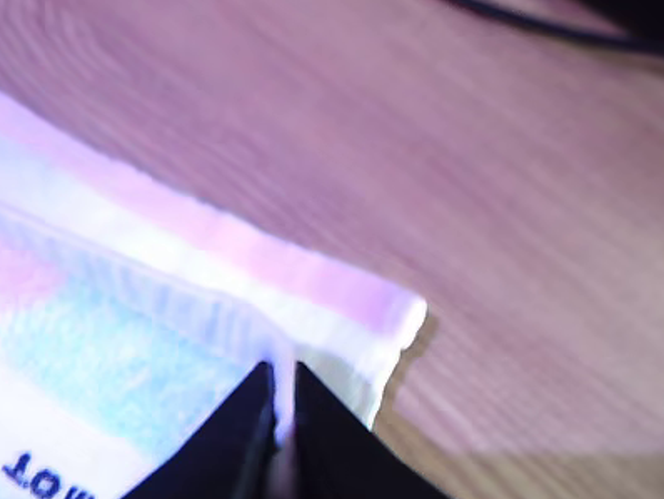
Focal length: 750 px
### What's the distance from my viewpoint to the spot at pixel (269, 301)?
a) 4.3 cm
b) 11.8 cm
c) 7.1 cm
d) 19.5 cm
d) 19.5 cm

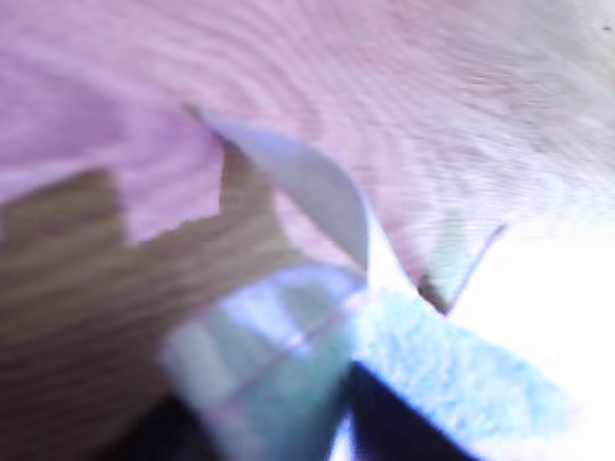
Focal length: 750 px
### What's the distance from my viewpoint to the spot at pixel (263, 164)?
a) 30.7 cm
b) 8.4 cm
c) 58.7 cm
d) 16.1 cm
d) 16.1 cm

